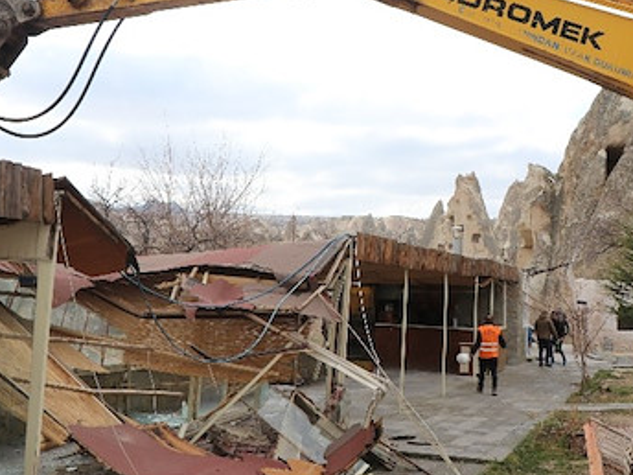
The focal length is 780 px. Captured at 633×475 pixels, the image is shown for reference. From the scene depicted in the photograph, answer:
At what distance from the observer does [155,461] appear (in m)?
7.39

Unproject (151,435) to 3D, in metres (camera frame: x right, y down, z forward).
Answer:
(-1.66, 2.01, 8.09)

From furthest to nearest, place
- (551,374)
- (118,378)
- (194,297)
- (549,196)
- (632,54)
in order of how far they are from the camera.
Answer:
(549,196) > (551,374) > (118,378) > (194,297) > (632,54)

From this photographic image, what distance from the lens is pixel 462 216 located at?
72.5 metres

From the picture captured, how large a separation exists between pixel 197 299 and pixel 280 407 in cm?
163

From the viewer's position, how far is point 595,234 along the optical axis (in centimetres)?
4264

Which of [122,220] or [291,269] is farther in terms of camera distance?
[122,220]

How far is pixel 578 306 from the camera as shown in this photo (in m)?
25.3

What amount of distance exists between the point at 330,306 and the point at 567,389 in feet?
35.5

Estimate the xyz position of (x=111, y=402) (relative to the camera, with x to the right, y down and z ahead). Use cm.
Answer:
(-316, 257, 1246)

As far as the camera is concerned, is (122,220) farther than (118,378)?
Yes

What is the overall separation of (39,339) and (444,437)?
696 centimetres

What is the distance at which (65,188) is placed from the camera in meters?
6.43

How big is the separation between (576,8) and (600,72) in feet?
2.15

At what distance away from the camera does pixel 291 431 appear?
28.2 feet

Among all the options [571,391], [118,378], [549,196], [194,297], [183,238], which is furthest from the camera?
[549,196]

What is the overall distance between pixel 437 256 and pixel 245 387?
900 centimetres

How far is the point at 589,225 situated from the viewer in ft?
144

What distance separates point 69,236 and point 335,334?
5236mm

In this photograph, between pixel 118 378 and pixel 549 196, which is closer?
pixel 118 378

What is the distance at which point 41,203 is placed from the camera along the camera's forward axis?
614 centimetres

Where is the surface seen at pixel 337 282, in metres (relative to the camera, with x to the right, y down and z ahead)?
(0.29, 0.61, 10.45)

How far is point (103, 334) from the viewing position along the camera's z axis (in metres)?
13.1
